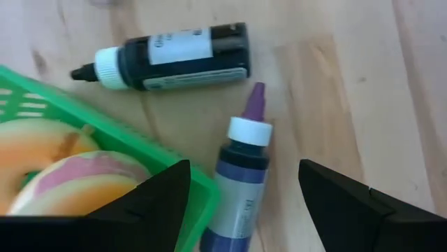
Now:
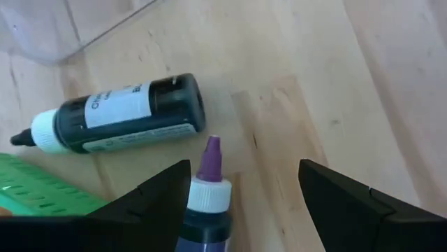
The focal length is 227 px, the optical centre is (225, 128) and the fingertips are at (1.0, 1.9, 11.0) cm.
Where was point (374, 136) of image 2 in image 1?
[394, 95]
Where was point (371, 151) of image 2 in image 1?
[390, 108]
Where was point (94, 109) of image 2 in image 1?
[158, 48]
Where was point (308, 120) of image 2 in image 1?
[338, 76]
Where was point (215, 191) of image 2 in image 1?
[258, 128]
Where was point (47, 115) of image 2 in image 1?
[109, 51]
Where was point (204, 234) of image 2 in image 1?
[248, 161]
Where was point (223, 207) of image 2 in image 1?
[264, 142]
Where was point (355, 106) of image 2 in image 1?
[381, 67]
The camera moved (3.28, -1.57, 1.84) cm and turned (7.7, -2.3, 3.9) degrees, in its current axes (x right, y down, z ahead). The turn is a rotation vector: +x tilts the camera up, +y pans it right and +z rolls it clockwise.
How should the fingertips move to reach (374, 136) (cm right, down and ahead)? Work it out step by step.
In image 1: (394, 95)
Lens distortion: small
Without the rotation = (394, 95) rotated by (-7.7, 2.3, -3.9) degrees = (404, 113)
Parallax in x = 404 - 374 = 30 px
Pixels from centre = 404 - 225 = 179 px
Depth = (focal length × move right - pixels from centre × move ahead) / parallax = (227 × 3.28 - 179 × 1.84) / 30 = (744.56 - 329.36) / 30 = 415.2 / 30 = 13.8 cm
Right of the camera = (x - centre x) × depth / focal length = (374 - 225) × 13.8 / 227 = 9.1 cm
Down from the camera = (y - centre y) × depth / focal length = (136 - 128) × 13.8 / 227 = 0.5 cm
From the fingertips = (right, down, depth) - fingertips = (9.1, 0.5, 13.8) - (1.0, 1.9, 11.0) = (8.1, -1.4, 2.8) cm
Would closing now pinch that exact spot? no
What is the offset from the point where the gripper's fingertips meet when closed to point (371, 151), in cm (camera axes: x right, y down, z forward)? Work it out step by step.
In image 1: (390, 108)
Lens distortion: small
Without the rotation = (390, 108) rotated by (-7.7, 2.3, -3.9) degrees = (402, 127)
Parallax in x = 402 - 371 = 31 px
Pixels from centre = 402 - 225 = 177 px
Depth = (focal length × move right - pixels from centre × move ahead) / parallax = (227 × 3.28 - 177 × 1.84) / 31 = (744.56 - 325.68) / 31 = 418.88 / 31 = 13.5 cm
Right of the camera = (x - centre x) × depth / focal length = (371 - 225) × 13.5 / 227 = 8.7 cm
Down from the camera = (y - centre y) × depth / focal length = (151 - 128) × 13.5 / 227 = 1.4 cm
From the fingertips = (right, down, depth) - fingertips = (8.7, 1.4, 13.5) - (1.0, 1.9, 11.0) = (7.7, -0.5, 2.5) cm
Would closing now pinch that exact spot? no
